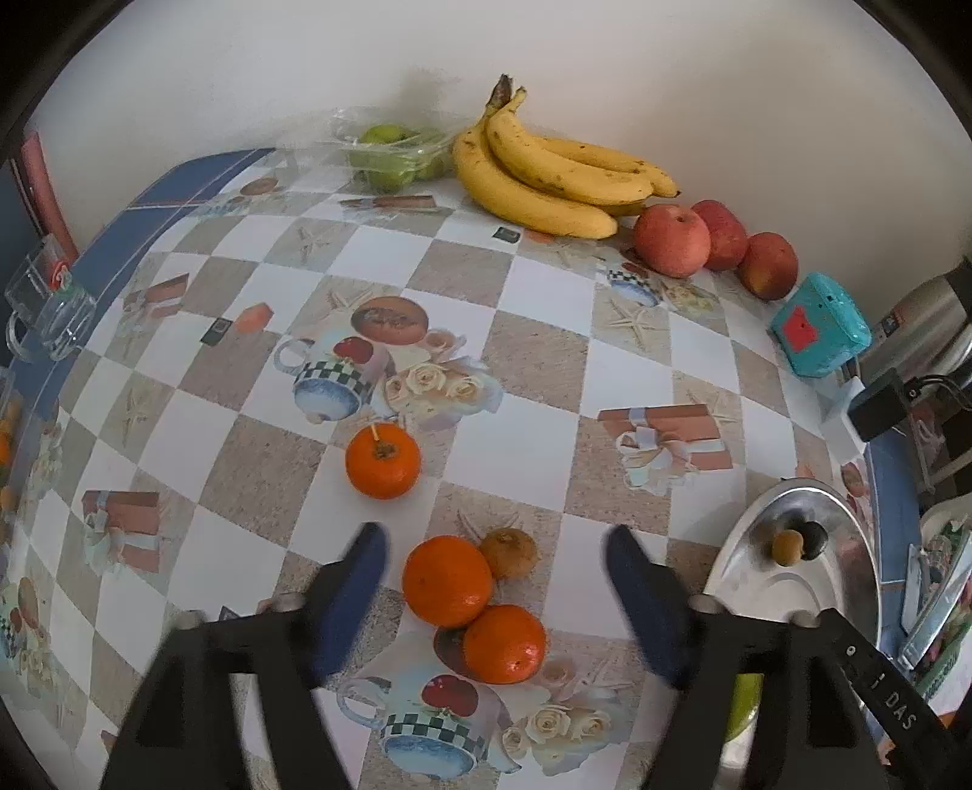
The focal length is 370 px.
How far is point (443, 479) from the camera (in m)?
0.192
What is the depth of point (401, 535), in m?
0.176
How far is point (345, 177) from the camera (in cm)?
31.7
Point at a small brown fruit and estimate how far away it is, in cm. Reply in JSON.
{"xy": [511, 555], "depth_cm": 15.8}
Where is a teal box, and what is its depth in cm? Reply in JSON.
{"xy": [805, 319], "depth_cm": 25.2}
